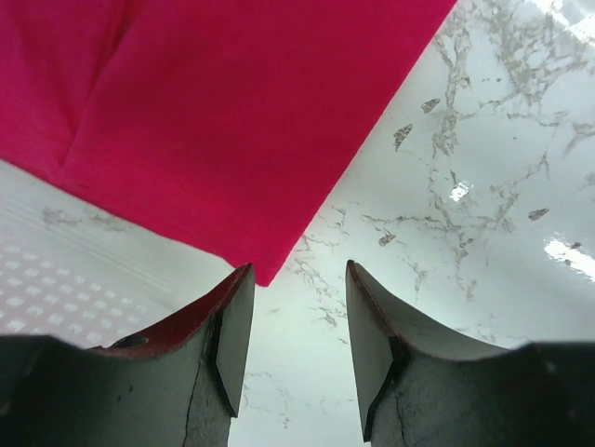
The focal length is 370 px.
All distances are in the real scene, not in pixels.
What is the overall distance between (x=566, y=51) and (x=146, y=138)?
213mm

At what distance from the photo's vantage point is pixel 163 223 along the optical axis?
0.223 meters

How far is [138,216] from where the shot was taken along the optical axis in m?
0.223

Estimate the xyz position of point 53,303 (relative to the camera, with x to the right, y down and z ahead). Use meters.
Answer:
(-0.181, 0.057, 0.262)

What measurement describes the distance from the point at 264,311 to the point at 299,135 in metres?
0.127

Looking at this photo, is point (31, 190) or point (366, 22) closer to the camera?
point (366, 22)

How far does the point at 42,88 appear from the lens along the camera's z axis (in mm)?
193

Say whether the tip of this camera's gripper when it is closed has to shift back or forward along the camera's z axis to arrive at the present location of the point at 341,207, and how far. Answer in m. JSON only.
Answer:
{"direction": "forward", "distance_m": 0.064}

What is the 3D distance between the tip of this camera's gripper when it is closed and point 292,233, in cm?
7.3

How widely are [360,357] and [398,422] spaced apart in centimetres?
4.5

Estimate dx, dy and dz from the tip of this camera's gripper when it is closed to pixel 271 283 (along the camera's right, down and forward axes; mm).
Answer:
(-19, 20, 94)

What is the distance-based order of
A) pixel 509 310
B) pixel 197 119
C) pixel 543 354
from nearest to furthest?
pixel 543 354 → pixel 197 119 → pixel 509 310

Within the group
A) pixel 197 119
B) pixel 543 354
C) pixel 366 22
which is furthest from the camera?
pixel 197 119

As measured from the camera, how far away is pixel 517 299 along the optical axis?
0.765 ft

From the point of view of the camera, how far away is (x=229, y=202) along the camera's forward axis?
0.696 ft

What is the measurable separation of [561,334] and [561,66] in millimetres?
175

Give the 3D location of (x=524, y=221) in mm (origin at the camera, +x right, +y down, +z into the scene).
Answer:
(128, -2, 208)

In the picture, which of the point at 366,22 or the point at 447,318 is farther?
the point at 447,318

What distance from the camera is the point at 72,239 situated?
9.41 inches

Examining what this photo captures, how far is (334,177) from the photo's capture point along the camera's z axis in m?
0.203

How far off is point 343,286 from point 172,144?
135mm

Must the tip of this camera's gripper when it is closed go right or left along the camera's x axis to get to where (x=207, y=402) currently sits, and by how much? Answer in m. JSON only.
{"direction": "left", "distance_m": 0.019}

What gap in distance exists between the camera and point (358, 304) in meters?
0.119

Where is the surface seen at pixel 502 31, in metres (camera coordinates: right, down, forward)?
(0.092, -0.089, 0.165)

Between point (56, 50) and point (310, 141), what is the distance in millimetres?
137

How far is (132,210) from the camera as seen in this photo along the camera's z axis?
22.1 cm

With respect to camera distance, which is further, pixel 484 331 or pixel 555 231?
pixel 484 331
